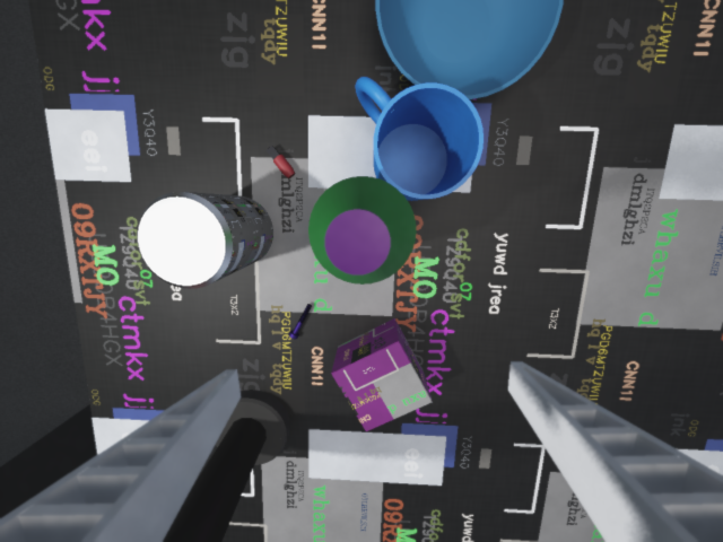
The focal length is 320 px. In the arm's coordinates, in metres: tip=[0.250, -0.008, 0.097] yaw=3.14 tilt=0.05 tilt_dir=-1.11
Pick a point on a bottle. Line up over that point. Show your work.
Bottle: pixel (362, 230)
Going straight down, the gripper lands at: (373, 280)
Gap right in the image ≈ -0.003 m
Gap up in the image ≈ 0.037 m
Image right, in the arm's axes = (cos(yaw), sin(yaw)) = (cos(3.14), sin(3.14)) = (-1.000, 0.002)
Image up, in the arm's axes = (-sin(yaw), cos(yaw)) = (-0.002, -1.000)
Move = gap right × image right + gap up × image up = -0.003 × (-1.000, 0.002) + 0.037 × (-0.002, -1.000) = (0.003, -0.037) m
Goal = tip + move = (0.250, -0.008) + (0.003, -0.037) = (0.253, -0.045) m
Distance to move = √(0.003² + (-0.037)²) = 0.037 m
Lined up already (within 0.02 m)? 0.037 ≥ 0.02, so no
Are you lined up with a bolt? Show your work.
Bolt: pixel (299, 323)
Going straight down, the gripper lands at: (373, 280)
Gap right in the image ≈ -0.084 m
Gap up in the image ≈ -0.078 m
Image right, in the arm's axes = (cos(yaw), sin(yaw)) = (cos(3.14), sin(3.14)) = (-1.000, 0.002)
Image up, in the arm's axes = (-sin(yaw), cos(yaw)) = (-0.002, -1.000)
Move = gap right × image right + gap up × image up = -0.084 × (-1.000, 0.002) + (-0.078) × (-0.002, -1.000) = (0.084, 0.078) m
Goal = tip + move = (0.250, -0.008) + (0.084, 0.078) = (0.334, 0.070) m
Distance to move = √(0.084² + 0.078²) = 0.115 m
Lined up (within 0.02 m)? 0.115 ≥ 0.02, so no
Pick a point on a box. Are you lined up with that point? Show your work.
Box: pixel (381, 375)
Going straight down, the gripper lands at: (373, 280)
Gap right in the image ≈ 0.004 m
Gap up in the image ≈ -0.112 m
Image right, in the arm's axes = (cos(yaw), sin(yaw)) = (cos(3.14), sin(3.14)) = (-1.000, 0.002)
Image up, in the arm's axes = (-sin(yaw), cos(yaw)) = (-0.002, -1.000)
Move = gap right × image right + gap up × image up = 0.004 × (-1.000, 0.002) + (-0.112) × (-0.002, -1.000) = (-0.004, 0.112) m
Goal = tip + move = (0.250, -0.008) + (-0.004, 0.112) = (0.246, 0.104) m
Distance to move = √((-0.004)² + 0.112²) = 0.112 m
Lined up (within 0.02 m)? 0.112 ≥ 0.02, so no
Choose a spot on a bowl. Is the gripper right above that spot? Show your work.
Bowl: pixel (467, 40)
Going straight down, the gripper lands at: (373, 280)
Gap right in the image ≈ 0.094 m
Gap up in the image ≈ 0.195 m
Image right, in the arm's axes = (cos(yaw), sin(yaw)) = (cos(3.14), sin(3.14)) = (-1.000, 0.002)
Image up, in the arm's axes = (-sin(yaw), cos(yaw)) = (-0.002, -1.000)
Move = gap right × image right + gap up × image up = 0.094 × (-1.000, 0.002) + 0.195 × (-0.002, -1.000) = (-0.094, -0.195) m
Goal = tip + move = (0.250, -0.008) + (-0.094, -0.195) = (0.156, -0.203) m
Distance to move = √((-0.094)² + (-0.195)²) = 0.216 m
Lined up (within 0.02 m)? 0.216 ≥ 0.02, so no
